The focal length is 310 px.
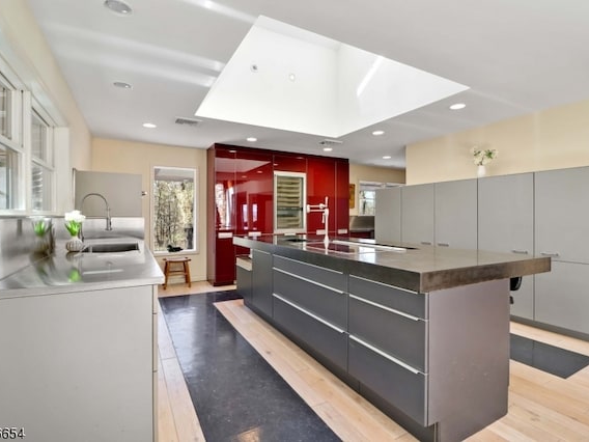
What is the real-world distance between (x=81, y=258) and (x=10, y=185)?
2.00 feet

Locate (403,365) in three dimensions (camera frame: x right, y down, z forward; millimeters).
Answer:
(592, 781, 1682)

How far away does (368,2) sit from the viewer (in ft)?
6.28

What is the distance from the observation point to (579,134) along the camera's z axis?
344 centimetres

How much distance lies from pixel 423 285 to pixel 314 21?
72.7 inches

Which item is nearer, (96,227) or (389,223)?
(96,227)

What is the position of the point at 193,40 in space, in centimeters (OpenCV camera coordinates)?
(-75, -135, 236)

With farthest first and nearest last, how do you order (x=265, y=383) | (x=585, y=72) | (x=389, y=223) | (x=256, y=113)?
(x=389, y=223) → (x=256, y=113) → (x=585, y=72) → (x=265, y=383)

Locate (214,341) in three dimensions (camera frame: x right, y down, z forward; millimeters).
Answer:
(-793, 1195, 3114)

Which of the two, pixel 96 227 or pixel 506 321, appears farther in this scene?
pixel 96 227

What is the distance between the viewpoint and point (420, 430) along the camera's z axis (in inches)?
66.4

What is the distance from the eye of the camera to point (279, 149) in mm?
5990

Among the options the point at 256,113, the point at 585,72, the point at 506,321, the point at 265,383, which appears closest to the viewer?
the point at 506,321

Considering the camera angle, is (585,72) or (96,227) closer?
(585,72)

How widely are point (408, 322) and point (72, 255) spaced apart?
7.56 ft

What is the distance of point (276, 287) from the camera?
324 cm

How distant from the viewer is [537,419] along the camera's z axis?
187cm

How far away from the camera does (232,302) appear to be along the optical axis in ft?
14.9

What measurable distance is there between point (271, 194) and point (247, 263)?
2.10 meters

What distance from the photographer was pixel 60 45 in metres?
2.41

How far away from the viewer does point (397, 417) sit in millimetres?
1830

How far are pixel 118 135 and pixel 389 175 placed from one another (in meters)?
6.25

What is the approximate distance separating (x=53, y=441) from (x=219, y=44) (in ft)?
8.23
